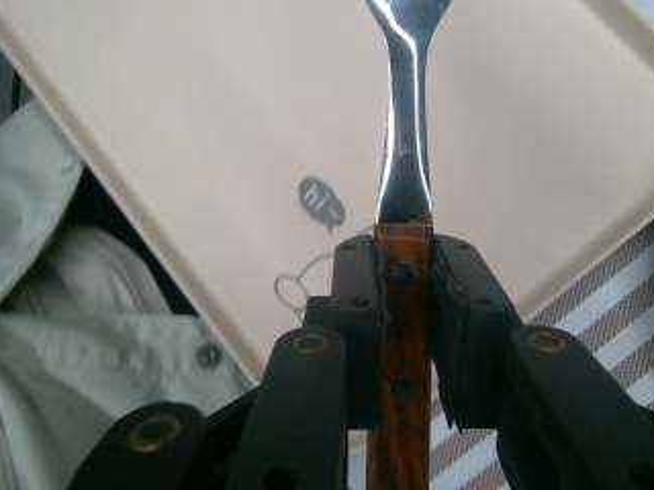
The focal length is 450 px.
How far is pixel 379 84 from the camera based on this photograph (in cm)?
24.2

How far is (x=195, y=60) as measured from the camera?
0.265 meters

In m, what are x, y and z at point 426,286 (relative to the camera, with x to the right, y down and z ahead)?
(0.020, 0.008, 0.086)

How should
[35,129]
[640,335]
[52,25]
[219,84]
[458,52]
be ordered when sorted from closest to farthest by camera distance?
[640,335]
[458,52]
[219,84]
[52,25]
[35,129]

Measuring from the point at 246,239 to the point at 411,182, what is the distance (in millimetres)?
171

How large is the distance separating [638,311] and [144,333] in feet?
0.965

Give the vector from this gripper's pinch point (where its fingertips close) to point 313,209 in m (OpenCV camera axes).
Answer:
(-0.025, -0.026, 0.134)

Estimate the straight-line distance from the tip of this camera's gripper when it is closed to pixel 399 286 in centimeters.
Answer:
2.5

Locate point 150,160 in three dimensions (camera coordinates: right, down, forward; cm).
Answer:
(-10.1, -4.9, 26.5)

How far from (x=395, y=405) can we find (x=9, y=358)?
269mm

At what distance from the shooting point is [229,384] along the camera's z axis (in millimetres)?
302

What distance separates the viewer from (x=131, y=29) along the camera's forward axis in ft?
0.901

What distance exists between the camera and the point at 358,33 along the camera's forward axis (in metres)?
0.247

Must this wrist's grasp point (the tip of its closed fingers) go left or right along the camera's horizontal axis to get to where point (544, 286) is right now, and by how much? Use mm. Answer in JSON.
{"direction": "right", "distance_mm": 93}

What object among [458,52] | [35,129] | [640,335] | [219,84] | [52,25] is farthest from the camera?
[35,129]

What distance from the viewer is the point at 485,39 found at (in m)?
0.232

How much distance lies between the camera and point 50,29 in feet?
0.933

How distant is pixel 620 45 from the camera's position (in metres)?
0.217

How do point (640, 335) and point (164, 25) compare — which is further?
point (164, 25)

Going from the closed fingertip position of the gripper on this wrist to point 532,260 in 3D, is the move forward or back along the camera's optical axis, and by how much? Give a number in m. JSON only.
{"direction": "forward", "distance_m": 0.109}

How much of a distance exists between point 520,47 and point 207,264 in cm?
20.7

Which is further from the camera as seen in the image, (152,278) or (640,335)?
(152,278)

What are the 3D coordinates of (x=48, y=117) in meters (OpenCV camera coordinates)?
(-0.186, -0.086, 0.312)

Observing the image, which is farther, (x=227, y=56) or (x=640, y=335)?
(x=227, y=56)

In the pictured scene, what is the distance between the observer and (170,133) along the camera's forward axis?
26.4 centimetres

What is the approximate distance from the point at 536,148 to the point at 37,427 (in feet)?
1.012

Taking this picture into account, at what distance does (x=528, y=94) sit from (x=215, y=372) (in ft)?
0.844
